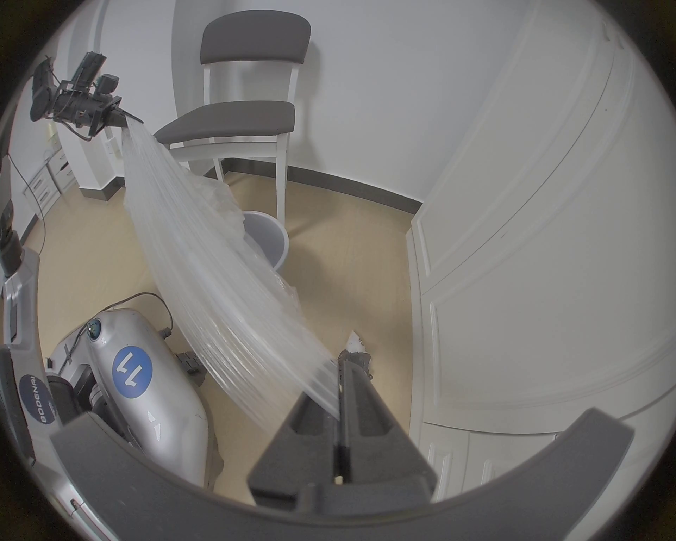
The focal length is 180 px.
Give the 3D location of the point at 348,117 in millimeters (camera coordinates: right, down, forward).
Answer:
(47, -678, 648)

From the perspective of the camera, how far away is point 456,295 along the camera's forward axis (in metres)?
0.406

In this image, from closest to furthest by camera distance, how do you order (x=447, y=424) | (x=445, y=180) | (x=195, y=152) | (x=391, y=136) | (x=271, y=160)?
(x=447, y=424)
(x=195, y=152)
(x=445, y=180)
(x=391, y=136)
(x=271, y=160)

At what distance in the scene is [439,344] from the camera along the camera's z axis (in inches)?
16.57

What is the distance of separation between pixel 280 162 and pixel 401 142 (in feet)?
1.959

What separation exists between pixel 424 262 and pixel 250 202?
805mm

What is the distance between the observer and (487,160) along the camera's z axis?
0.341m

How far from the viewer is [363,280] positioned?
697 mm

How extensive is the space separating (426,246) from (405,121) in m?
0.562

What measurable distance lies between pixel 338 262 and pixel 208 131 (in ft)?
1.946

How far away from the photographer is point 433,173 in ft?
2.601

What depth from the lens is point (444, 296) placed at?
0.453 metres

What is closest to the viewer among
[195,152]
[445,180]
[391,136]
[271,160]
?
[195,152]

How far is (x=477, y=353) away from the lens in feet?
0.962

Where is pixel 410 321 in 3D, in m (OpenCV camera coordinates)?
(0.271, 0.184, 0.640)

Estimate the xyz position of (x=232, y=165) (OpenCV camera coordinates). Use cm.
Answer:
(-60.2, -61.3, 86.0)

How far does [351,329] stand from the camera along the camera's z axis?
1.911ft

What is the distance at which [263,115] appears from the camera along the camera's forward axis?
0.358 meters

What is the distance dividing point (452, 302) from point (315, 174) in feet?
2.865

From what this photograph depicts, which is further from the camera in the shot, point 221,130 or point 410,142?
point 410,142

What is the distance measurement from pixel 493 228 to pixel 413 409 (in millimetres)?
521

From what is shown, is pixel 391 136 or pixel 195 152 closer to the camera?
pixel 195 152
